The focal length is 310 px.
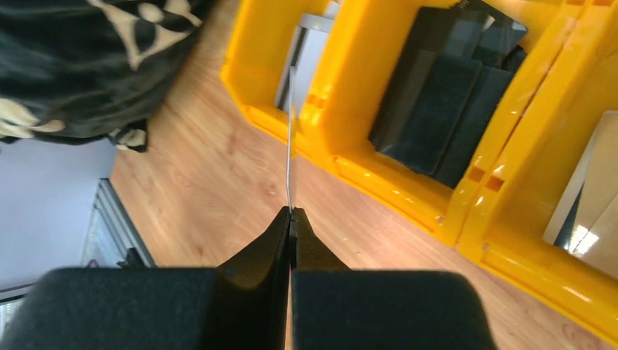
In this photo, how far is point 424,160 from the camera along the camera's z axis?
0.238m

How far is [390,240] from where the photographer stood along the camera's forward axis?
27.3 centimetres

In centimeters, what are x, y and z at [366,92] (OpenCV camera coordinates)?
(4.7, -6.2, 24.4)

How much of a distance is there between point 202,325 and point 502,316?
25.6 centimetres

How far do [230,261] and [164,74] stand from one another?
1.414 ft

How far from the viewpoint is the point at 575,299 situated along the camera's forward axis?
163 millimetres

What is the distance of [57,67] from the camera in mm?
339

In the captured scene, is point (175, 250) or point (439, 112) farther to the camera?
point (175, 250)

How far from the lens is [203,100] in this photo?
1.476 ft

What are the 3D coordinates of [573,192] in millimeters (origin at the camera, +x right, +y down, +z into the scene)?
(163, 12, 188)

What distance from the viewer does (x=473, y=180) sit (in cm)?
16.1

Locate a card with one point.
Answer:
(290,124)

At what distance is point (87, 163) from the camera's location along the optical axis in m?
0.659

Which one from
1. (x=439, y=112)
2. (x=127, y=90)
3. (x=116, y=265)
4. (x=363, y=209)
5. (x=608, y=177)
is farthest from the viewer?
(x=116, y=265)

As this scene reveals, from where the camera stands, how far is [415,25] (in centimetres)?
24.3

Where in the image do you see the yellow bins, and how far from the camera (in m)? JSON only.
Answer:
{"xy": [393, 182], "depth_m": 0.228}

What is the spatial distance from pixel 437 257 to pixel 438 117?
10.9 centimetres

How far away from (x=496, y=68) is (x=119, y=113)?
18.25 inches

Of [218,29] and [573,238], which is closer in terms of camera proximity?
[573,238]
